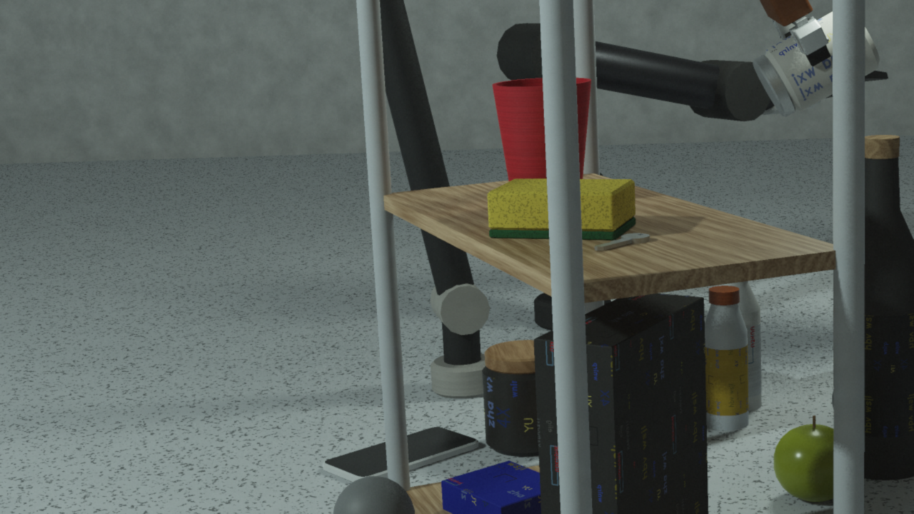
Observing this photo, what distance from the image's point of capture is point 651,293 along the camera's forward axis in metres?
0.900

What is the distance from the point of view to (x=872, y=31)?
346.0cm

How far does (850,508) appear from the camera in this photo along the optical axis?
0.965 metres

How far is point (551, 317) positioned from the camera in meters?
1.875

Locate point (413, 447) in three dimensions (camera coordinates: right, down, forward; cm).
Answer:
(-4.3, 18.6, 143.6)

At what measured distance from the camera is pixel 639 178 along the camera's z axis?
10.103ft

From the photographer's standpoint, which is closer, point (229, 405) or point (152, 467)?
point (152, 467)

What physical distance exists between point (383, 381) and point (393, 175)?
203.3cm

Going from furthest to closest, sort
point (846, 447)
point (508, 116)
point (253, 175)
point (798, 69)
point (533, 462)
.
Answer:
point (253, 175) > point (798, 69) > point (533, 462) > point (508, 116) > point (846, 447)

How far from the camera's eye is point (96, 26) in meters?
3.776

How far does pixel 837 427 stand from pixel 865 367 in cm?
35.2

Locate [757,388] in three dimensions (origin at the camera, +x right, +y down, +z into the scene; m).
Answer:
(0.310, 0.136, 1.519)

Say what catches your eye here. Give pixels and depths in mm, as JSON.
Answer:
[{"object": "phone", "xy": [419, 449], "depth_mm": 1431}, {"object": "bottle", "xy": [726, 361], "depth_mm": 1448}]

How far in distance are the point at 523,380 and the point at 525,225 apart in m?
0.396

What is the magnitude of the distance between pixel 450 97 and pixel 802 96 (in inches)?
81.80

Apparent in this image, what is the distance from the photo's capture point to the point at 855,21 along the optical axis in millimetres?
902

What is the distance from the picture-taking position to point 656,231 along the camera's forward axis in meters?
1.031
